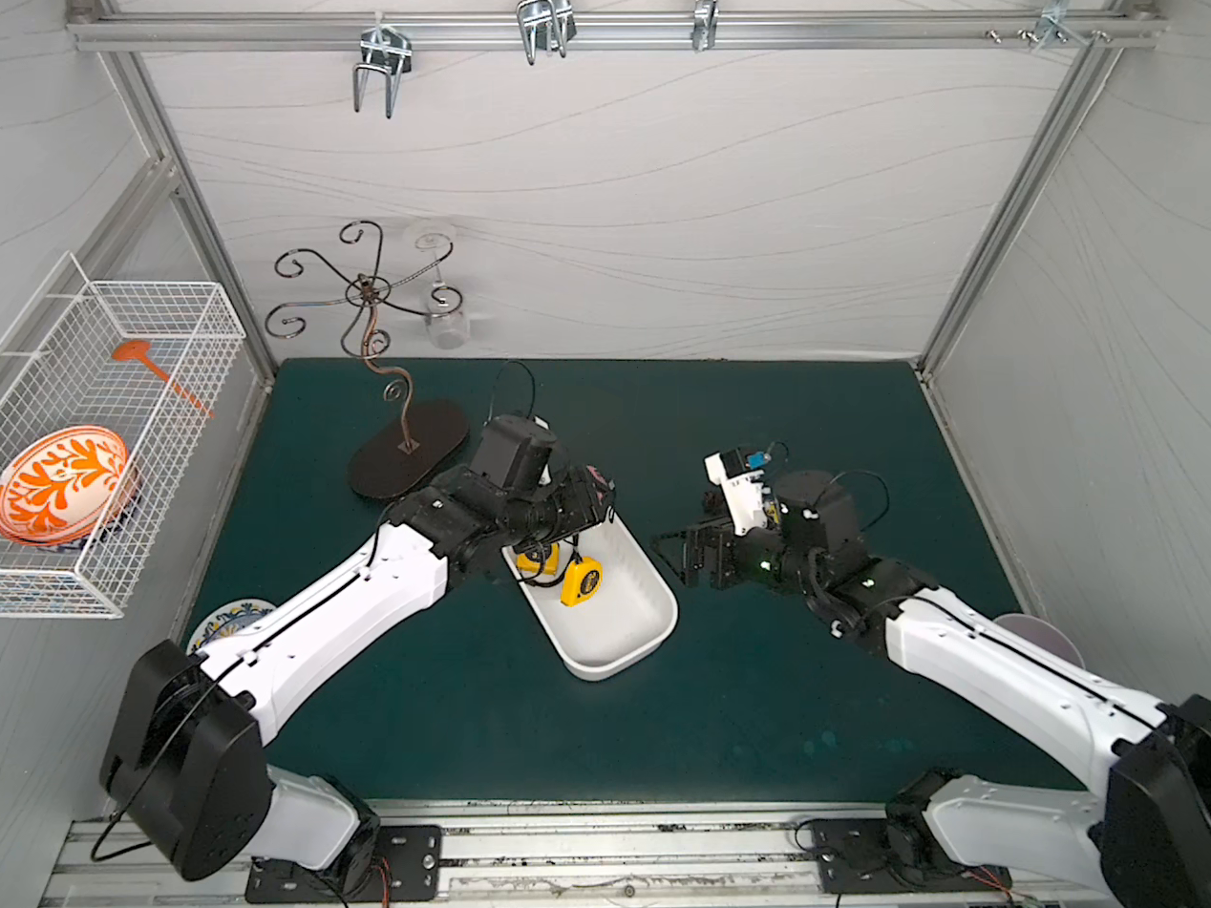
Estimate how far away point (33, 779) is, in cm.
71.7
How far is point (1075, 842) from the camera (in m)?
0.491
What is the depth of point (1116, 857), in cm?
44.4
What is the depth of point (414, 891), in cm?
73.0
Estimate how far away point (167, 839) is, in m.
0.420
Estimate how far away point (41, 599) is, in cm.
57.9
